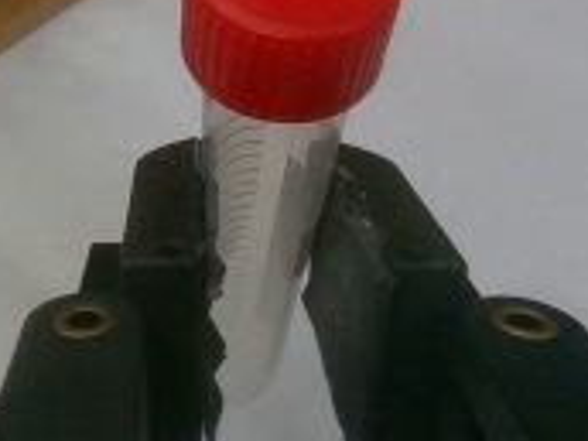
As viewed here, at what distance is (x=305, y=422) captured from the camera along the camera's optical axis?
0.232 m

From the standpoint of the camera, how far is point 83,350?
66 millimetres

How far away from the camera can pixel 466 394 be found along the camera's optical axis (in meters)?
0.072

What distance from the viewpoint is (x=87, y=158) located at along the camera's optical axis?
282 millimetres

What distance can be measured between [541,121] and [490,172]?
39mm

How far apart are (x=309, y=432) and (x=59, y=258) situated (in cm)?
10.2

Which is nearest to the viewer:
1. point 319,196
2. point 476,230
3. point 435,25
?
point 319,196

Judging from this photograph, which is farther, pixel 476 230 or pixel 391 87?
pixel 391 87

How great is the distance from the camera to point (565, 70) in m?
0.339

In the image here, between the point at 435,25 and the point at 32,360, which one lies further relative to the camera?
the point at 435,25

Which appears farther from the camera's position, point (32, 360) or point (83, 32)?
point (83, 32)

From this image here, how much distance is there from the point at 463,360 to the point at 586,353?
11 millimetres

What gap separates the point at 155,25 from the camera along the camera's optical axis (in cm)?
33.2

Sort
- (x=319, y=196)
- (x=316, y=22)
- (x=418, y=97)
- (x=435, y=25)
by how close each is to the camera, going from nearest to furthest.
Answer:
1. (x=316, y=22)
2. (x=319, y=196)
3. (x=418, y=97)
4. (x=435, y=25)

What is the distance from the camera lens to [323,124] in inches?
2.77

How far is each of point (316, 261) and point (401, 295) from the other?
22mm

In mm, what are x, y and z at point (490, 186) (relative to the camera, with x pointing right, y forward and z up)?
(73, 295, 14)

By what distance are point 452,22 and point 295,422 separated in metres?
0.207

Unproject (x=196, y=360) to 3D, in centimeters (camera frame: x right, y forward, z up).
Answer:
(-1.0, 7.8, -1.5)

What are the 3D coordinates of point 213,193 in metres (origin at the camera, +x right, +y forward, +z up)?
(-0.009, 0.082, 0.003)

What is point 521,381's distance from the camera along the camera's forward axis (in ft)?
0.219

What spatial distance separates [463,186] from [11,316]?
172 mm

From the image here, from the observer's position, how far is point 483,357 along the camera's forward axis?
7.0 cm
